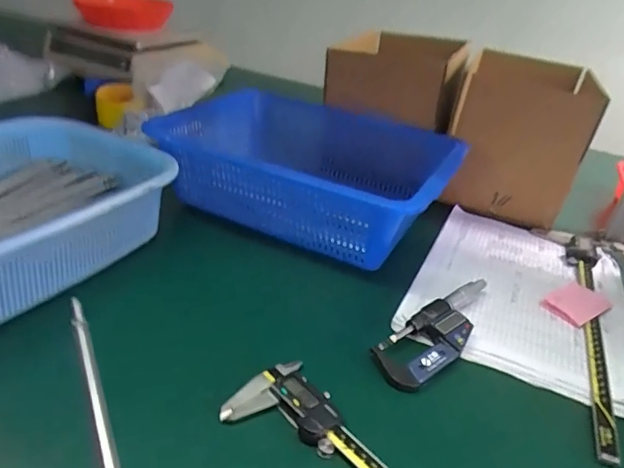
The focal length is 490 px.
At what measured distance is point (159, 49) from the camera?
873 millimetres

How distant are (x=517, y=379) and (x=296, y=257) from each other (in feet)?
0.84

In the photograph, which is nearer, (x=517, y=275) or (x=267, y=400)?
(x=267, y=400)

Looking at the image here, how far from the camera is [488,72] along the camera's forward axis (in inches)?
28.25

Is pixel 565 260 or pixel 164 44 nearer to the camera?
pixel 565 260

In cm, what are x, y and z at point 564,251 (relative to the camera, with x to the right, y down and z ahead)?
(32.3, 2.2, 63.0)

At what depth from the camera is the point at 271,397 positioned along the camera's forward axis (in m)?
0.38

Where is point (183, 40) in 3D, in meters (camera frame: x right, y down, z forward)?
(-0.229, -0.345, 0.874)

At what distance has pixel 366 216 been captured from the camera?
1.668 feet

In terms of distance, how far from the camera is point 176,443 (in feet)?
1.16

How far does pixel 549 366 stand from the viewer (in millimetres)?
453

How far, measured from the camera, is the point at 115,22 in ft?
2.62

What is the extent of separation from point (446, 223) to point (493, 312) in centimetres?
18.8

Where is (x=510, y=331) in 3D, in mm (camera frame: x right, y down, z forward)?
(199, 98, 492)

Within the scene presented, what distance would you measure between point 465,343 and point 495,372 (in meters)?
0.04

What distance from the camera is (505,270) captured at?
58.6cm

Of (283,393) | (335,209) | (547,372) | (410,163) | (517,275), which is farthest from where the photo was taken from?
(410,163)

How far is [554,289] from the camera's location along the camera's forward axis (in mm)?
558

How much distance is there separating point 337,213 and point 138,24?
571mm

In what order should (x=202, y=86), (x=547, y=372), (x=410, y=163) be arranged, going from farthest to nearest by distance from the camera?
(x=202, y=86) > (x=410, y=163) > (x=547, y=372)

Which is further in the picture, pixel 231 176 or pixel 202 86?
pixel 202 86

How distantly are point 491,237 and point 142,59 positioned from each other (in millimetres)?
624

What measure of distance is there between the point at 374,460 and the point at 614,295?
0.37 m
